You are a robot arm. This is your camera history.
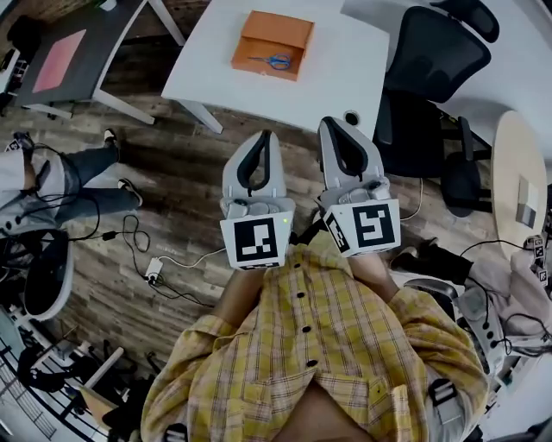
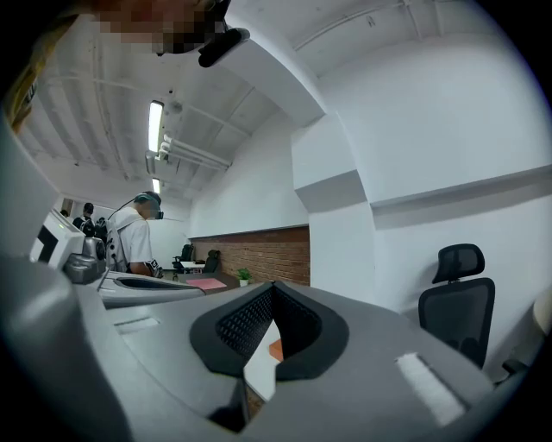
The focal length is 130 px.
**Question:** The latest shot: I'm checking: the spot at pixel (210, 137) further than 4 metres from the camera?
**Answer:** No.

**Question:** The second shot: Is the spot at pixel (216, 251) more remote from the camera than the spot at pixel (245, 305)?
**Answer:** Yes.

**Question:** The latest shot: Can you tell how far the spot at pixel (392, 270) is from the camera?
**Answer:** It's about 0.61 metres away.

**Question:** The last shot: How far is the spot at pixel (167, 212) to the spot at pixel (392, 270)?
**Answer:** Looks like 6.23 metres.

